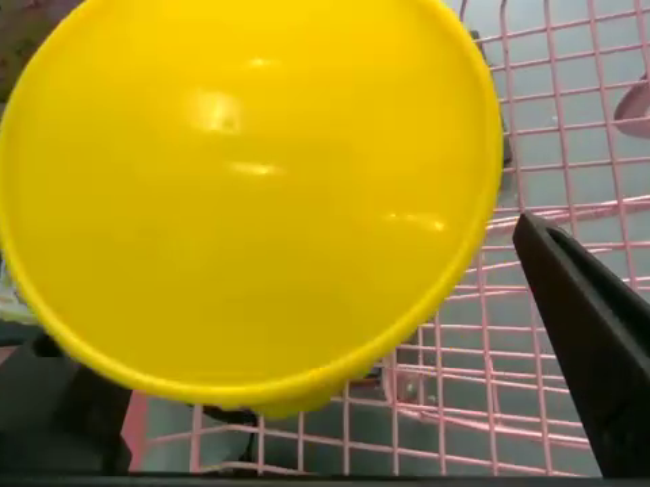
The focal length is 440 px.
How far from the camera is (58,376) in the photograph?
72mm

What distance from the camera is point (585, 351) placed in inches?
3.58

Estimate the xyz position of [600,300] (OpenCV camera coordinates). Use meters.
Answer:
(0.055, 0.012, 0.091)

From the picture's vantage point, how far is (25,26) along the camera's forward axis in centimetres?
29.2

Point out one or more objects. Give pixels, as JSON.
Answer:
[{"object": "yellow-lidded can", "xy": [241, 203]}]

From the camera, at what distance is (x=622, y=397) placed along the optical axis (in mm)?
80

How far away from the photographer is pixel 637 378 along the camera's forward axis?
0.08 metres

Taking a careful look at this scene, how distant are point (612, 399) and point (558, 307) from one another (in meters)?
0.02

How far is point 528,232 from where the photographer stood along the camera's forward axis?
4.57 inches

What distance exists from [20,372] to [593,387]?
105 mm

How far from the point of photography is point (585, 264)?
0.10m

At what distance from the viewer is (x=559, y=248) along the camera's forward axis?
0.11 meters

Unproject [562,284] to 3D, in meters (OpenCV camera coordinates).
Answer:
(0.052, 0.009, 0.100)
